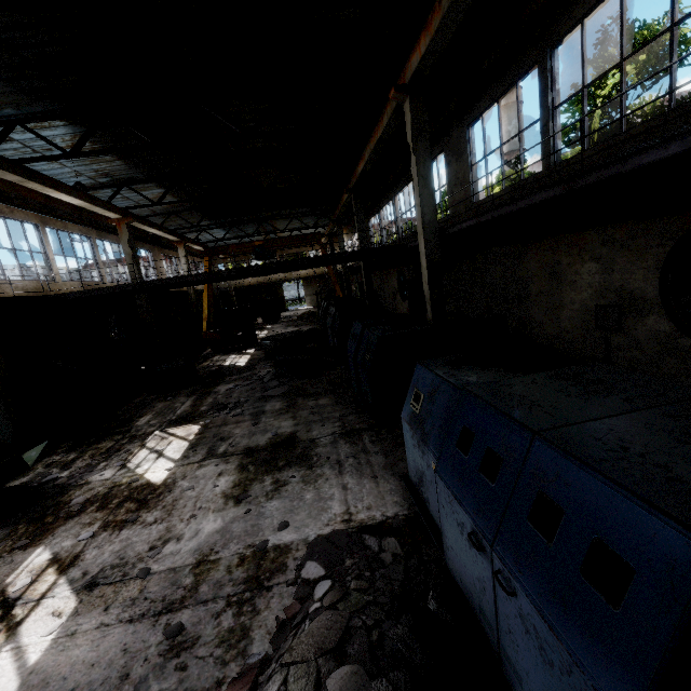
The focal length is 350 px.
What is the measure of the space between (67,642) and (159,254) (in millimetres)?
31199

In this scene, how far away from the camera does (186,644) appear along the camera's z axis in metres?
3.18

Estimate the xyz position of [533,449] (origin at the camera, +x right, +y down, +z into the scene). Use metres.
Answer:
(1.25, 0.69, 2.29)

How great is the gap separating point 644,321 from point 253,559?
27.2 feet

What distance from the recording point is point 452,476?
311 cm

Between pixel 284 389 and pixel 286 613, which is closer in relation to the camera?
pixel 286 613

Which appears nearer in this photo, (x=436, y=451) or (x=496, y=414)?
(x=496, y=414)

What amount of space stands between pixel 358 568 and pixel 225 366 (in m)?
11.7

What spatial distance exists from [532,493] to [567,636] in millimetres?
697

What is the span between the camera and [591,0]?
694 centimetres

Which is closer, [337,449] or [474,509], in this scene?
[474,509]

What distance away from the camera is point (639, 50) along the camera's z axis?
6.28 metres

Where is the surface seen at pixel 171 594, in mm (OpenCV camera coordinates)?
(-1893, 2701, 3750)

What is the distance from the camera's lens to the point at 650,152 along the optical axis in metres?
4.07

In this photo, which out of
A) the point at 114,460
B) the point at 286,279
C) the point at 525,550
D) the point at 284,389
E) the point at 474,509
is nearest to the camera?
the point at 525,550

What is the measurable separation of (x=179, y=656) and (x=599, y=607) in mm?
3396

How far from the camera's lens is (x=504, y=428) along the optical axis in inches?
103

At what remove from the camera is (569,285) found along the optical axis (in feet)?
28.8

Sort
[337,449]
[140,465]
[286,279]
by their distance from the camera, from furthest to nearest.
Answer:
[286,279], [140,465], [337,449]

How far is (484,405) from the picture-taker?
2.94m

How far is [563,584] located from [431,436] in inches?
81.5

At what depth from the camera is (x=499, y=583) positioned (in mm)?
2252

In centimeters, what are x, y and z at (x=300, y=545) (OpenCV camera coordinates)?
(-54, 241, 416)
